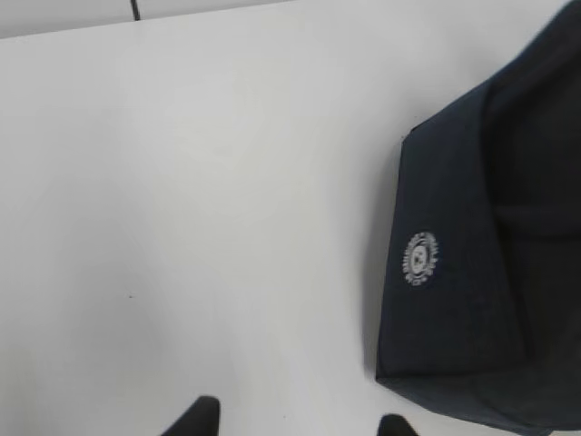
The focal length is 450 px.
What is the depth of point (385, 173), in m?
0.383
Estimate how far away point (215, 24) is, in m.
0.448
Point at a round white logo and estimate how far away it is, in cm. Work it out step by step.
Position in the image: (419, 260)
Endpoints: (411, 284), (428, 233)
Apparent size = √((428 - 411)² + (284 - 233)²) = 54 px
Actual size ≈ 3.2 cm
Distance = focal length × actual size / apparent size = 450 × 3.2 / 54 = 26.7 cm
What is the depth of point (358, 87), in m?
0.427
